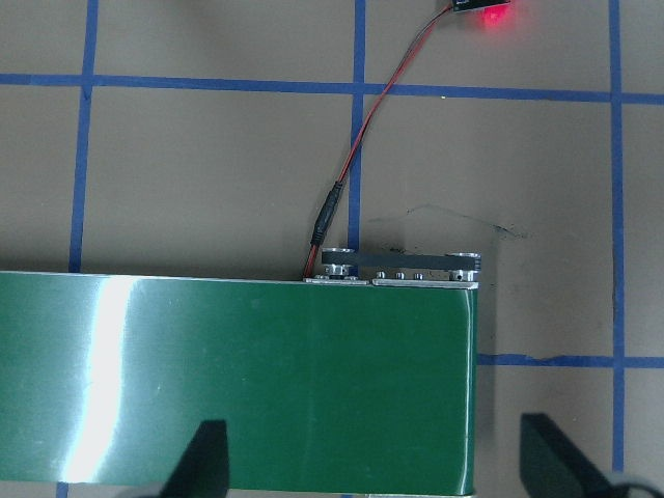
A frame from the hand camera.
1. How far from the camera would you say the spot at column 144, row 450 is? In m, please. A rough figure will do.
0.36
2. depth of the small red light
In m, please. A rough figure will do. Don't guess: give 'skip' if it isn't shown.
0.44
